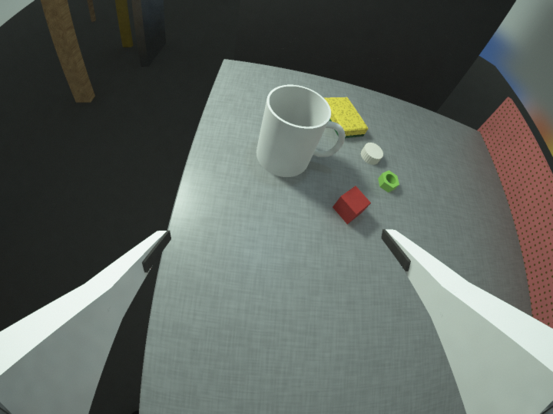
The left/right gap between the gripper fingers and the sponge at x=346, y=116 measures 0.135 meters to the right.
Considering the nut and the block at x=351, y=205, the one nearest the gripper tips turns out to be the block.
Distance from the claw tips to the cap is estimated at 0.402 meters.
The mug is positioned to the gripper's right.
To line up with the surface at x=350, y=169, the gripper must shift right.
